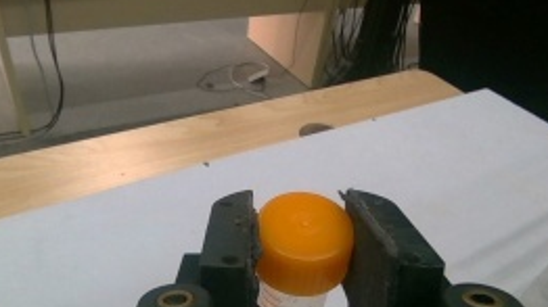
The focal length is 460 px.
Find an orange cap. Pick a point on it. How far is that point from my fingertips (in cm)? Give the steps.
Where the fingertips would meet: at (293, 231), depth ≈ 11.2 cm
Orange cap: at (306, 239), depth ≈ 9.5 cm
Forward = object depth − fingertip depth = 9.5 − 11.2 = -1.7 cm
Right of the fingertips ≈ 0.1 cm
Down from the fingertips ≈ 0.1 cm
Straight-line distance = √(forward² + right² + down²) = √((-1.7)² + 0.1² + 0.1²) = 1.7 cm
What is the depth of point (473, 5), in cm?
121.1
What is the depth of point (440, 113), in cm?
50.8
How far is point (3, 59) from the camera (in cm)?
135.1
